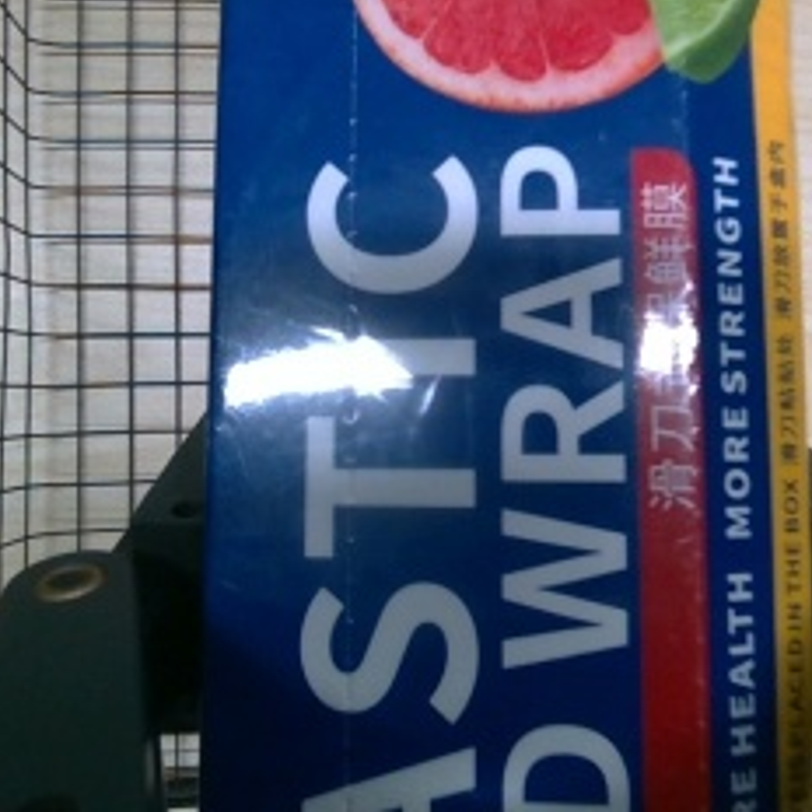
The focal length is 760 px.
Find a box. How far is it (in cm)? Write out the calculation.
Location: (512, 628)
Endpoints: (215, 392), (799, 392)
Size in pixels = 799 - 215 = 584 px
True size ≈ 5.4 cm
Depth = focal length × true size / size in pixels = 760 × 5.4 / 584 = 7.0 cm
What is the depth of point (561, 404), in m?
0.07
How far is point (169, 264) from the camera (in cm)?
20.5
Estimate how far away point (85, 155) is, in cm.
20.2
